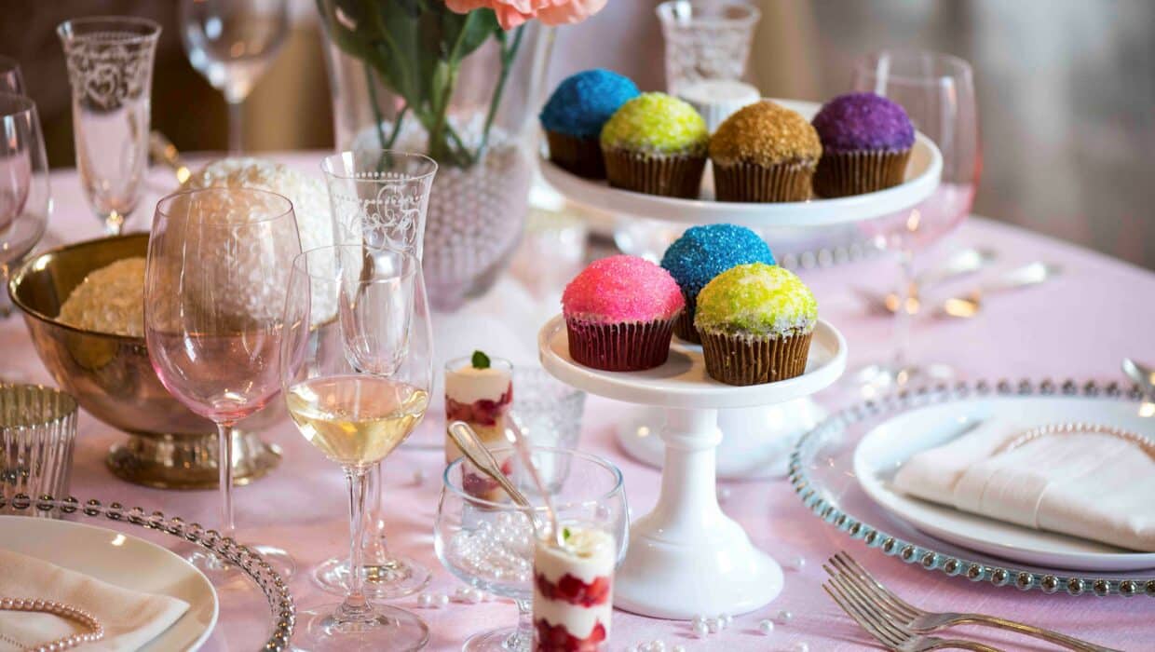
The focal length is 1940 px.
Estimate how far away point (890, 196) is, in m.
1.23
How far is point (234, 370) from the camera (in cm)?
106.2
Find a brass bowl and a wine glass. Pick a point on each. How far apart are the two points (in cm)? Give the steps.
Brass bowl: pixel (126, 378), depth ≈ 115.9 cm
Wine glass: pixel (379, 222), depth ≈ 109.9 cm
Difference in the image plane ≈ 18.1 cm
Depth difference = 115.9 - 109.9 = 6.0 cm
Distance = sqrt(difference in the image plane^2 + depth difference^2) = sqrt(18.1^2 + 6.0^2) = 19.1 cm
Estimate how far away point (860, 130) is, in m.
1.24
